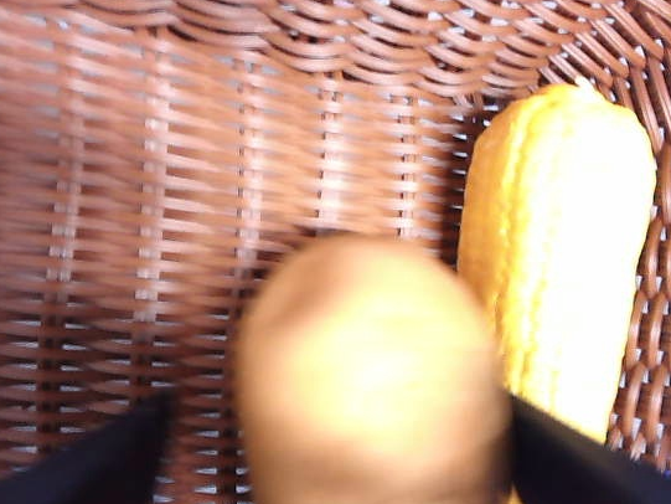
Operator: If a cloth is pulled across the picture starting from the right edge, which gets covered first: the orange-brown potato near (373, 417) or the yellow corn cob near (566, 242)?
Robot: The yellow corn cob
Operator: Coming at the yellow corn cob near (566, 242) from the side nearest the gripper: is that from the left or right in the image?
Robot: Left
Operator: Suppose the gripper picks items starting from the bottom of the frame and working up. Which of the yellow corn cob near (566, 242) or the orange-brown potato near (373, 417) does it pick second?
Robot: The yellow corn cob
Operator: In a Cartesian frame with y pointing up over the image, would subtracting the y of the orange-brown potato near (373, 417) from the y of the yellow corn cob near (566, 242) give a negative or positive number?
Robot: Positive
